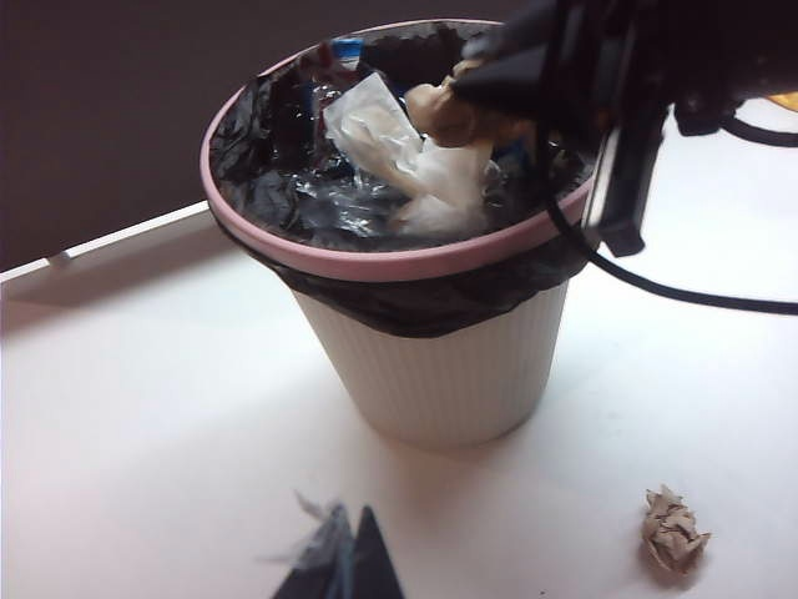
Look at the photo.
Is the gripper's aim off the bag liner at pixel (263, 175) by no more than 4 cm? Yes or no? No
For alignment with the beige wad at pixel (449, 115), would you move the gripper left or right? Right
How far in the gripper's pointing direction does the beige wad at pixel (449, 115) lie beyond the fingertips? No need to be exact. 22 cm
Along the gripper's pointing direction, how far is the fingertip plane from the bag liner at pixel (263, 175)? No need to be exact. 28 cm
